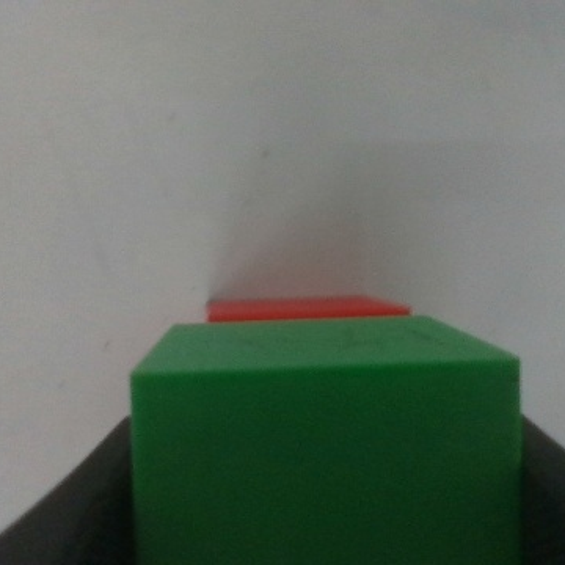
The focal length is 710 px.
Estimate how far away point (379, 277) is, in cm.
22.9
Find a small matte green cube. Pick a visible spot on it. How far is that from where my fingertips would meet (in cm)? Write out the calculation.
Where the fingertips would meet: at (318, 468), depth ≈ 11.9 cm
Small matte green cube: at (328, 429), depth ≈ 9.8 cm
Ahead = object depth - fingertip depth = 9.8 - 11.9 = -2.1 cm
Right of the fingertips ≈ 0.1 cm
Down from the fingertips ≈ -1.1 cm
Straight-line distance = √(ahead² + right² + down²) = √((-2.1)² + 0.1² + (-1.1)²) = 2.4 cm
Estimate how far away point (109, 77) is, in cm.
21.1
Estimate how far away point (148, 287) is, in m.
0.214
